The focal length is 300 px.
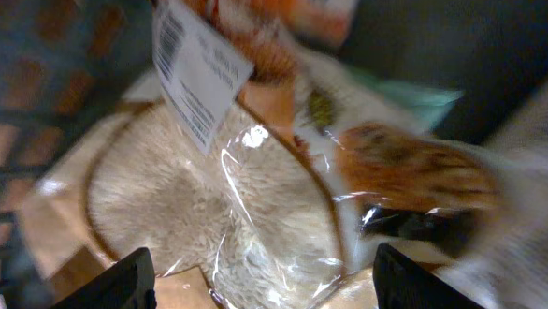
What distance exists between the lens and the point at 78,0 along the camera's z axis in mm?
125

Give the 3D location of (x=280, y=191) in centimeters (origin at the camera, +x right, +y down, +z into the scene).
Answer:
(0.2, 1.2, 10.3)

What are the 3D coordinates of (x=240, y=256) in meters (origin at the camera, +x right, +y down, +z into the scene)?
(-0.014, 0.042, 0.126)

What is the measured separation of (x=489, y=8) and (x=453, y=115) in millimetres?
44

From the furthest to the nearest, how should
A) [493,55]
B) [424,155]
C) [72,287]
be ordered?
[72,287], [493,55], [424,155]

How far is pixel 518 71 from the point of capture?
123mm

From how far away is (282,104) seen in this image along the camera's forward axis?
0.094 metres

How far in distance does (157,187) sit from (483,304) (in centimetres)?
14.2

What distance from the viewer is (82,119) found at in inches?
6.48

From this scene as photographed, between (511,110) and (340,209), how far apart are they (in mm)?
90

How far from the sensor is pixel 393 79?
5.39 inches

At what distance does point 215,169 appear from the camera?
12.1cm

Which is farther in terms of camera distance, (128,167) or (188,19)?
(128,167)

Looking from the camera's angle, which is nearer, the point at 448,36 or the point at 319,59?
the point at 319,59

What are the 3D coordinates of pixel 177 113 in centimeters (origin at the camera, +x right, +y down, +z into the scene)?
(-4.1, -1.7, 12.8)

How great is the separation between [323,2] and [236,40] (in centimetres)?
5.0

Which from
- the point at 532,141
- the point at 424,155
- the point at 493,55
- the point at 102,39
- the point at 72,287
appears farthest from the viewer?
the point at 72,287

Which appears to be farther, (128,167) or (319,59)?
(128,167)

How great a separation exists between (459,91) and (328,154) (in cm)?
7.9

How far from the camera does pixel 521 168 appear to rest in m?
0.100

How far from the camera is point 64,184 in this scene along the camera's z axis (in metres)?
0.166

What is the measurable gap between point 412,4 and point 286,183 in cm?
9.7

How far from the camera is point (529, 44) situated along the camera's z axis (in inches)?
4.75
